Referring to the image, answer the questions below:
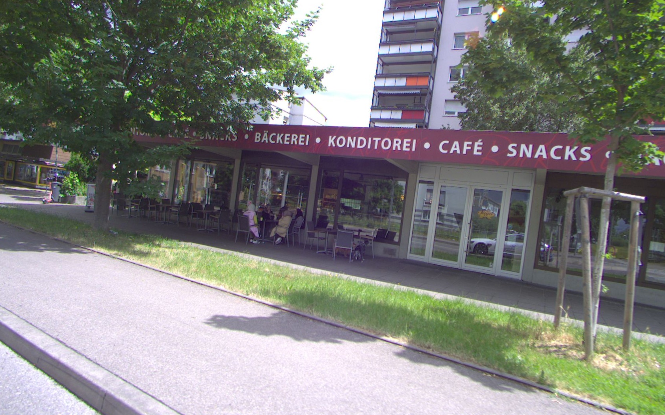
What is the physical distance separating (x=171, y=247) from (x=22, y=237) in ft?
9.87

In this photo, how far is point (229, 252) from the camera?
34.3ft

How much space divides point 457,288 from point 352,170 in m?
5.81

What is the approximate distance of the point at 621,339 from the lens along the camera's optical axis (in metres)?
5.60

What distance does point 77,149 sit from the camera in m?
9.21

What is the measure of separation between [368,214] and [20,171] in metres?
35.8

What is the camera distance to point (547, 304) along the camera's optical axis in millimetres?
8283

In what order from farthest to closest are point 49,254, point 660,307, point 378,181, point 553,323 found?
1. point 378,181
2. point 660,307
3. point 49,254
4. point 553,323

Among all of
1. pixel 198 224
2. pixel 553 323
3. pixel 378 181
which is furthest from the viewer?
pixel 378 181

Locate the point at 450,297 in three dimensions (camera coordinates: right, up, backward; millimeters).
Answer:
(2430, -1781, -7871)

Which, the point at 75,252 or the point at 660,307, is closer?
the point at 75,252

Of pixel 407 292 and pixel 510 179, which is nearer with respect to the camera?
pixel 407 292

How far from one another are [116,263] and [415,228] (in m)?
8.58

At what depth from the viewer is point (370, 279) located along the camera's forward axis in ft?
29.6

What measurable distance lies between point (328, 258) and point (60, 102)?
7293 mm

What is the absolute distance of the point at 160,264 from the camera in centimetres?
719

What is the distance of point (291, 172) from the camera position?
1896cm

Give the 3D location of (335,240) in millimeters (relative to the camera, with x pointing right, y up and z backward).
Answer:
(91, -924, -11327)

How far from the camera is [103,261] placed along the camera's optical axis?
22.8 ft

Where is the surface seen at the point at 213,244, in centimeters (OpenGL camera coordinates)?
(-364, -109, -1197)

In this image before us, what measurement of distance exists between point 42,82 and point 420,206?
10298mm

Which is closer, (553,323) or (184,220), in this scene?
(553,323)

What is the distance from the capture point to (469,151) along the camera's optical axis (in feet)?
29.3
